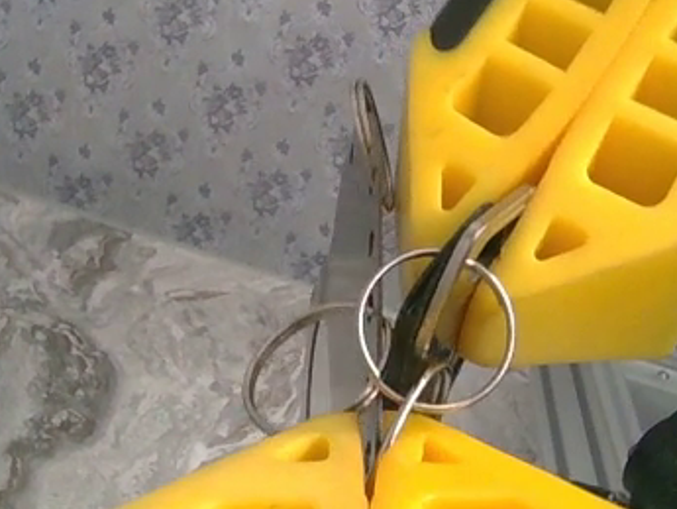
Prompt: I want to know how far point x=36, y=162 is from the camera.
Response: Roughly 71.8 cm.

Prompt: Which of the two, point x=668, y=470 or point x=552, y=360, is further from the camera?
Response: I'd go with point x=668, y=470.

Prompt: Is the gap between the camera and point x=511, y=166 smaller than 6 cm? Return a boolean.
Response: false

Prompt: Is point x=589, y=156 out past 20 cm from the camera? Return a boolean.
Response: false

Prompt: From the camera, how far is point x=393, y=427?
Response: 8.6 cm.

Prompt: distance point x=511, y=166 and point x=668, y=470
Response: About 33.3 cm.

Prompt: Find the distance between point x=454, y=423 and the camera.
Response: Somewhere near 55.8 cm.

